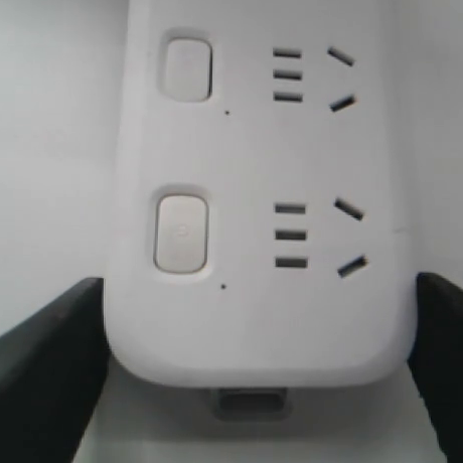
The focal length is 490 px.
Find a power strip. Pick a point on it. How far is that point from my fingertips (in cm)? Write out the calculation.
Where the fingertips would meet: at (261, 332), depth ≈ 12.0 cm
Power strip: at (260, 272), depth ≈ 10.7 cm
Ahead = object depth − fingertip depth = 10.7 − 12.0 = -1.3 cm
Right of the fingertips ≈ 0.0 cm
Down from the fingertips ≈ -1.6 cm
Total distance = √(ahead² + right² + down²) = √((-1.3)² + 0.0² + (-1.6)²) = 2.1 cm
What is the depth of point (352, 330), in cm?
10.7
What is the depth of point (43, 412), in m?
0.09
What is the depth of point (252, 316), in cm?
10.5
